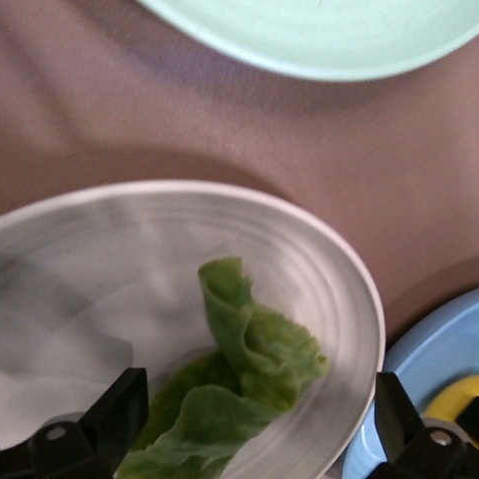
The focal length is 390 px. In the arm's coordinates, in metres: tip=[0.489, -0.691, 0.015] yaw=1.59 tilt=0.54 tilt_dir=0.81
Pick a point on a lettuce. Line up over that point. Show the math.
Lettuce: pixel (225, 396)
Going straight down, the gripper lands at: (262, 389)
Error right in the picture ≈ -0.016 m
Error up in the picture ≈ 0.005 m
Picture right, in the arm's axes = (cos(yaw), sin(yaw)) = (cos(1.59), sin(1.59)) = (-0.019, 1.000)
Picture up, in the arm's axes = (-sin(yaw), cos(yaw)) = (-1.000, -0.019)
Move = error right × picture right + error up × picture up = -0.016 × (-0.019, 1.000) + 0.005 × (-1.000, -0.019) = (-0.005, -0.016) m
Target = tip + move = (0.489, -0.691) + (-0.005, -0.016) = (0.484, -0.707) m
Length of the move = √((-0.005)² + (-0.016)²) = 0.017 m
Lined up before the move (within 0.02 m)? 0.017 < 0.02, so yes
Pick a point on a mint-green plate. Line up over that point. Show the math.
Mint-green plate: pixel (335, 40)
Going straight down, the gripper lands at: (262, 389)
Error right in the picture ≈ 0.036 m
Error up in the picture ≈ 0.131 m
Picture right, in the arm's axes = (cos(yaw), sin(yaw)) = (cos(1.59), sin(1.59)) = (-0.019, 1.000)
Picture up, in the arm's axes = (-sin(yaw), cos(yaw)) = (-1.000, -0.019)
Move = error right × picture right + error up × picture up = 0.036 × (-0.019, 1.000) + 0.131 × (-1.000, -0.019) = (-0.132, 0.034) m
Target = tip + move = (0.489, -0.691) + (-0.132, 0.034) = (0.357, -0.657) m
Length of the move = √((-0.132)² + 0.034²) = 0.136 m
Lined up before the move (within 0.02 m)? 0.136 ≥ 0.02, so no
